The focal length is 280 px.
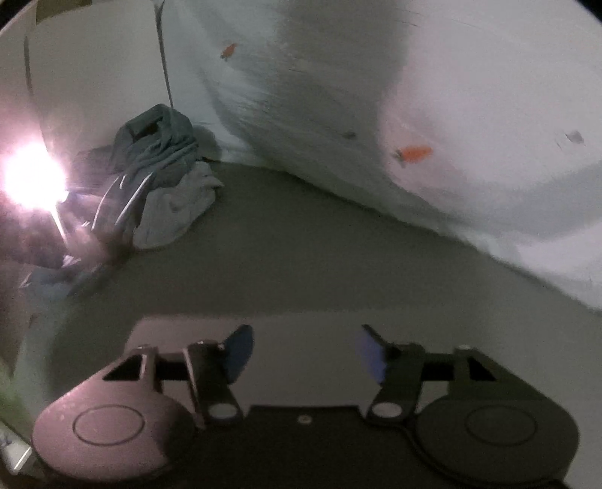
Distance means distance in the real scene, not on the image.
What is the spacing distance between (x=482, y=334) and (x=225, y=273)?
40.7 centimetres

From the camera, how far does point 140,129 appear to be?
51.2 centimetres

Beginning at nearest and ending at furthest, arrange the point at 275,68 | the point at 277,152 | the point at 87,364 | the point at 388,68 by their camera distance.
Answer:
the point at 87,364
the point at 388,68
the point at 275,68
the point at 277,152

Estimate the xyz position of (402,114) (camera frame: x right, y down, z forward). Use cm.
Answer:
(15.8, -24.2, 39.9)

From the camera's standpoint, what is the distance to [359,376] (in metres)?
0.309

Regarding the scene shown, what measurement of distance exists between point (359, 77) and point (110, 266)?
0.561 metres

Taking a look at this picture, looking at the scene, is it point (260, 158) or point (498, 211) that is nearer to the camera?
point (498, 211)

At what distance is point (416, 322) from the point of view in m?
0.368

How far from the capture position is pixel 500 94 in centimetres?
29.7

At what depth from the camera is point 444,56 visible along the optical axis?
31.3cm

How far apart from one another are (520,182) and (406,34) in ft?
0.994

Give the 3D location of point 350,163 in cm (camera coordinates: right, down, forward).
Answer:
(8.2, -18.2, 50.2)

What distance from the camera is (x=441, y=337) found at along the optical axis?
347mm

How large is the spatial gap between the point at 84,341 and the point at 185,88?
687 mm

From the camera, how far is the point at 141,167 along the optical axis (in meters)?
0.483

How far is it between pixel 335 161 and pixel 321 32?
0.866ft

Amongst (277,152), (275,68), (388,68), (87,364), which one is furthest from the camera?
(277,152)

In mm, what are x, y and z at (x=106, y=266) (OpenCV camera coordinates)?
(-370, 11, 420)

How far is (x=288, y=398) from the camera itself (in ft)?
0.941

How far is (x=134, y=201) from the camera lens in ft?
1.430

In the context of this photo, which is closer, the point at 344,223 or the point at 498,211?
the point at 498,211

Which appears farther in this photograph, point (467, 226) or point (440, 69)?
point (467, 226)

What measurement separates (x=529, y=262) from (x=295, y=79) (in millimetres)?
573
